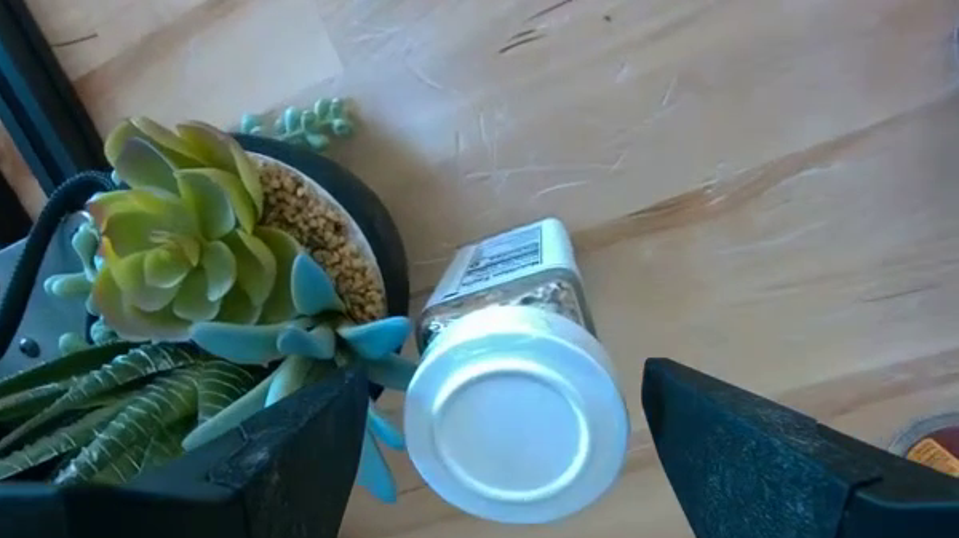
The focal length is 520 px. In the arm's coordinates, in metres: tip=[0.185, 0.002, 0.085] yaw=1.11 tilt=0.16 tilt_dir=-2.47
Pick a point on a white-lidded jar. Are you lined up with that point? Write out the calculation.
White-lidded jar: pixel (515, 406)
Going straight down, the gripper lands at: (499, 382)
Error right in the picture ≈ 0.004 m
Error up in the picture ≈ 0.000 m
Picture right, in the arm's axes = (cos(yaw), sin(yaw)) = (cos(1.11), sin(1.11)) = (0.445, 0.896)
Picture up, in the arm's axes = (-sin(yaw), cos(yaw)) = (-0.896, 0.445)
Move = error right * picture right + error up * picture up = 0.004 * (0.445, 0.896) + 0.000 * (-0.896, 0.445) = (0.002, 0.004) m
Target = tip + move = (0.185, 0.002) + (0.002, 0.004) = (0.187, 0.006) m
Length of the move = sqrt(0.002^2 + 0.004^2) = 0.004 m
Lined up (within 0.02 m)? 0.004 < 0.02, so yes
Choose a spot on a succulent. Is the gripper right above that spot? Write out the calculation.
Succulent: pixel (198, 216)
Going straight down, the gripper lands at: (499, 382)
Error right in the picture ≈ -0.077 m
Error up in the picture ≈ 0.031 m
Picture right, in the arm's axes = (cos(yaw), sin(yaw)) = (cos(1.11), sin(1.11)) = (0.445, 0.896)
Picture up, in the arm's axes = (-sin(yaw), cos(yaw)) = (-0.896, 0.445)
Move = error right * picture right + error up * picture up = -0.077 * (0.445, 0.896) + 0.031 * (-0.896, 0.445) = (-0.062, -0.055) m
Target = tip + move = (0.185, 0.002) + (-0.062, -0.055) = (0.123, -0.053) m
Length of the move = sqrt((-0.062)^2 + (-0.055)^2) = 0.083 m
Lined up (within 0.02 m)? 0.083 >= 0.02, so no
